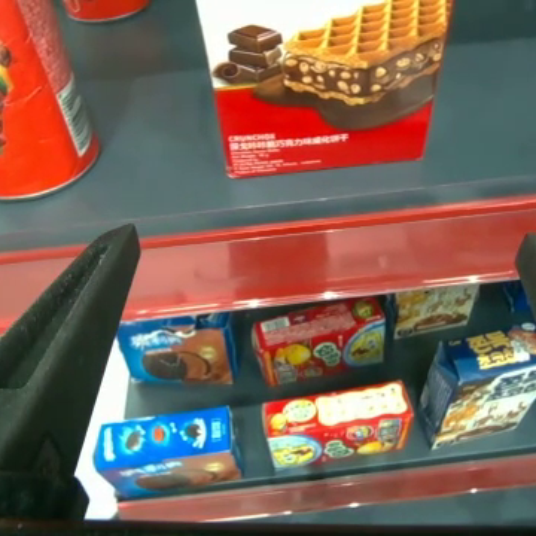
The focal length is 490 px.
**For reaching the wafer box @ (326, 66), does the orange box @ (326, 426) go up or down in the picture?**
Up

**From the camera's point of view, does the orange box @ (326, 426) need to move closer or farther to get to the wafer box @ (326, 66)?**
Closer

